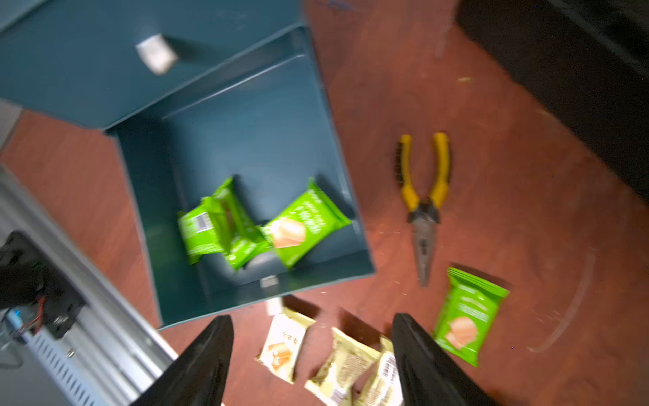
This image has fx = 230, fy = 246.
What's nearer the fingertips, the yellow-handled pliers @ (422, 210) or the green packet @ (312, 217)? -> The green packet.
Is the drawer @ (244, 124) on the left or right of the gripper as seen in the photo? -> Left.
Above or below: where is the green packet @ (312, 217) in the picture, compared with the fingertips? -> Above.
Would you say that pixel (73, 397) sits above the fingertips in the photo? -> No.
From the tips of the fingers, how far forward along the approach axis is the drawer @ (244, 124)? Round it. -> Around 7 inches.
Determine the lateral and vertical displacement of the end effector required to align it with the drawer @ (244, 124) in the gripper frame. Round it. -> 3 inches to the left, 2 inches up.
